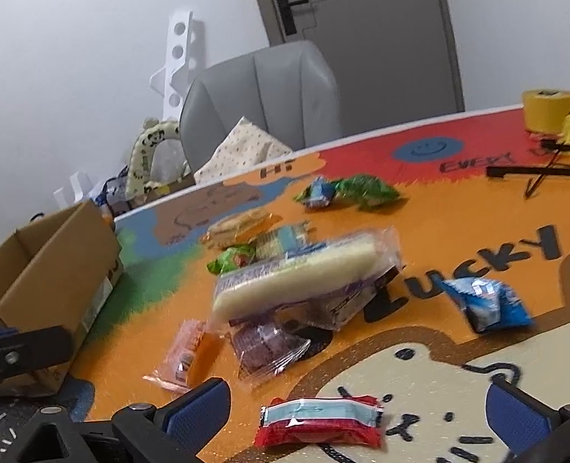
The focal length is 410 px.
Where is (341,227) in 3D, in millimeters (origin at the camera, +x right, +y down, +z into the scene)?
(54, -4, 400)

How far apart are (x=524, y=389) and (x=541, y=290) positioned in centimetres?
8.7

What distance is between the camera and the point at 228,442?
223mm

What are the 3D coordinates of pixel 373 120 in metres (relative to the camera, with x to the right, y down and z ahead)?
(0.424, -0.564, 1.999)

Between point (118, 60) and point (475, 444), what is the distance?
7.175 feet

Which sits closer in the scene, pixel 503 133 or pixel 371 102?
pixel 503 133

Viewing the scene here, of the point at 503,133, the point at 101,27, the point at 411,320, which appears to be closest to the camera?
the point at 411,320

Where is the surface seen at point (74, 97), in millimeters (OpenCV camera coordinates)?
(-1147, -739, 1952)

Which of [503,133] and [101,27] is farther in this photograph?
[101,27]

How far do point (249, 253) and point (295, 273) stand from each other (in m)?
0.11

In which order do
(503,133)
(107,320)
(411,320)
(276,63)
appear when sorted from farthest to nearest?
(276,63) → (503,133) → (107,320) → (411,320)

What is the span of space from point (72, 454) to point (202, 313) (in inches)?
11.32

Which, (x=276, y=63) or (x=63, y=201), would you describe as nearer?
(x=276, y=63)

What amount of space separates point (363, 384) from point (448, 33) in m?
2.01

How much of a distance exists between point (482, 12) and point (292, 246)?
155.5cm

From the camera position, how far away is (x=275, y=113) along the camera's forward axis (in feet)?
3.79

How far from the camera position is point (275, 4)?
1.75 metres

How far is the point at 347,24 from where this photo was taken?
178.7cm

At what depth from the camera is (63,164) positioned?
2119 millimetres

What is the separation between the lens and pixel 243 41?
184.7 centimetres

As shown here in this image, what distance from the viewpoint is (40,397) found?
12.48 inches

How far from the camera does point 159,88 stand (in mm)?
1853

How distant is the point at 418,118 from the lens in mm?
1979
